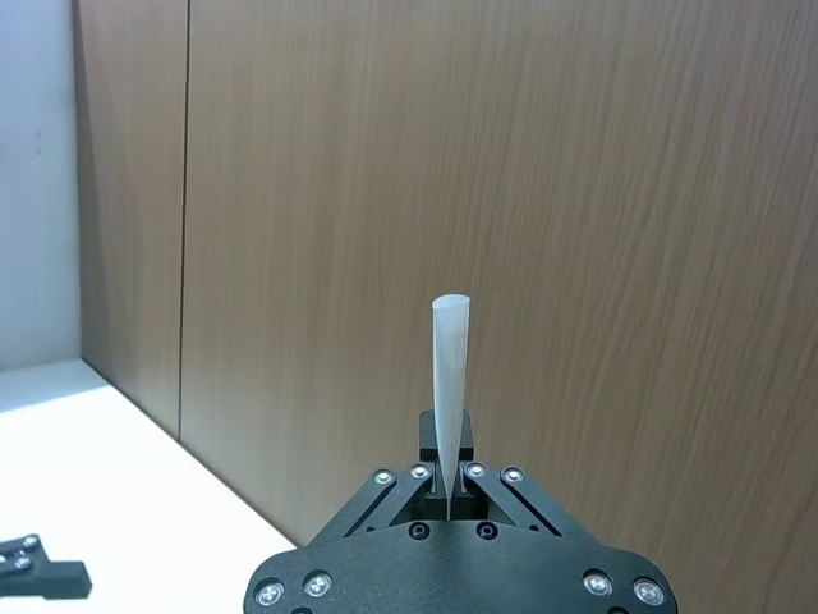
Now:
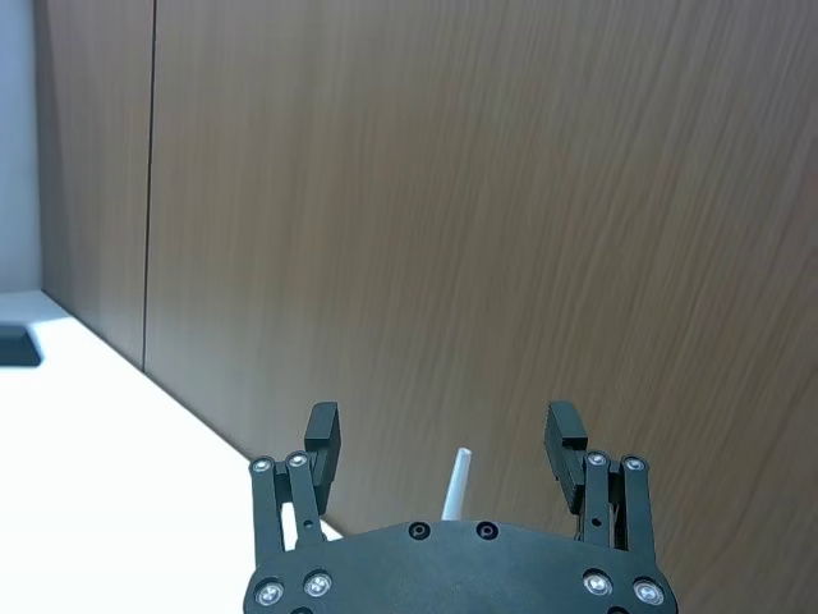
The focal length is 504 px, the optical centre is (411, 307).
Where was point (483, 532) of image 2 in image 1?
on the gripper
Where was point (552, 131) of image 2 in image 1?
[554, 243]
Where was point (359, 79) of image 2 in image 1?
[374, 186]
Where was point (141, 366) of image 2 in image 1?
[176, 435]
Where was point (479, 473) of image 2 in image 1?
hidden
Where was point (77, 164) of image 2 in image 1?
[113, 243]
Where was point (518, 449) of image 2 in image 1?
hidden
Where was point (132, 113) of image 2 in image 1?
[164, 201]
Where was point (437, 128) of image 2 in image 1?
[448, 234]
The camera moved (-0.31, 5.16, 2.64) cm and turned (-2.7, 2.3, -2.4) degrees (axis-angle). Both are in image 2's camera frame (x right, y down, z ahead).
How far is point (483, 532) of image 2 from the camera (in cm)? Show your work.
Match in image 1: it moves with the camera, so can't triangulate
Depth by eye ≈ 11.6 cm
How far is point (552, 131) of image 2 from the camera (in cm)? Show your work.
Match in image 1: (554, 243)
Lens distortion: small
Corrected for the turn = (554, 243) rotated by (2.7, -2.3, 2.4) degrees = (536, 225)
Parallax in y = 225 - 131 = 94 px
Pixels from centre = 225 - 307 = -82 px
Depth = (focal length × move down - pixels from centre × move ahead) / parallax = (504 × 5.16 - (-82) × 2.64) / 94 = (2600.64 - (-216.48)) / 94 = 2817.12 / 94 = 30.0 cm
